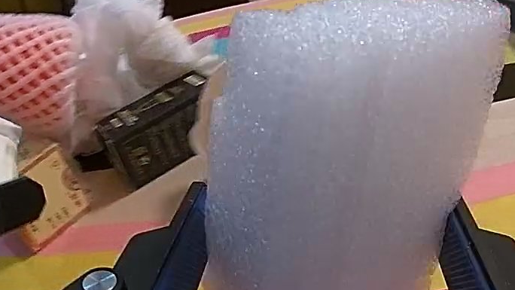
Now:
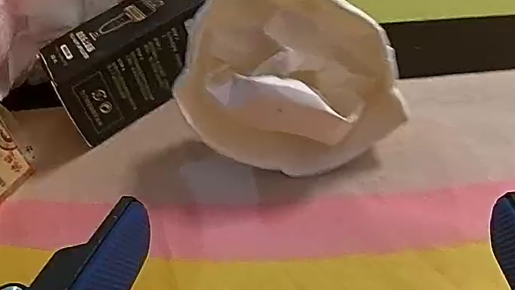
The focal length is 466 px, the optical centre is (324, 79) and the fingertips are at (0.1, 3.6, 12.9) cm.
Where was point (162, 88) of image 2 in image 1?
[184, 148]
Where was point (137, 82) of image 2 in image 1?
[167, 143]
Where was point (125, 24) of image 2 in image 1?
[157, 104]
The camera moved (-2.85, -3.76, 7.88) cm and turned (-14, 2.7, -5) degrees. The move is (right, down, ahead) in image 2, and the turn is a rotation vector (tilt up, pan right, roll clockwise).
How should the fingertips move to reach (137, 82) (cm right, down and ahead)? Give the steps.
Match in image 1: (167, 143)
Lens distortion: large, but it mostly cancels out here
Without the rotation = (167, 143) rotated by (14, -2.7, 5) degrees = (142, 14)
Shift in y = 14 - 82 = -68 px
Pixels from centre = 14 - 79 = -65 px
Depth = (focal length * move down - pixels from centre * move ahead) / shift = (466 * (-3.76) - (-65) * 7.88) / (-68) = (-1752.16 - (-512.2)) / (-68) = -1239.96 / (-68) = 18.2 cm
Right of the camera ~ -7.8 cm
Down from the camera ~ 0.1 cm
From the fingertips = (right, down, depth) - fingertips = (-7.8, 0.1, 18.2) - (0.1, 3.6, 12.9) = (-7.9, -3.5, 5.3) cm
Between the fingers? no
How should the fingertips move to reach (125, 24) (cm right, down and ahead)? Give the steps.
Match in image 1: (157, 104)
Lens distortion: too large to triangulate
Estimated depth ~ 18.8 cm
Right of the camera ~ -8.6 cm
Down from the camera ~ -2.4 cm
From the fingertips = (right, down, depth) - fingertips = (-8.6, -2.4, 18.8) - (0.1, 3.6, 12.9) = (-8.7, -6.0, 5.9) cm
Between the fingers? no
